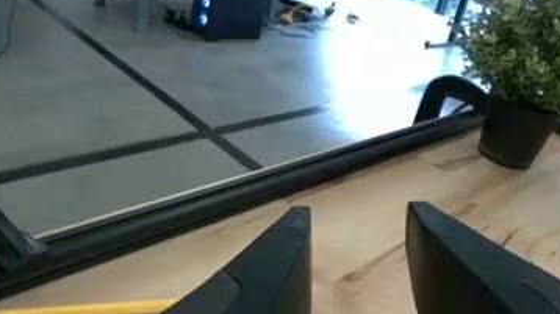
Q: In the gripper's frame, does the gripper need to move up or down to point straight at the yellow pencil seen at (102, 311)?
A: down
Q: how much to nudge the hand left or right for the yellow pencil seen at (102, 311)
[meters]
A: left by 0.127
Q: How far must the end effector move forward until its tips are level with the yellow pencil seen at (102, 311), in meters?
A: 0.135
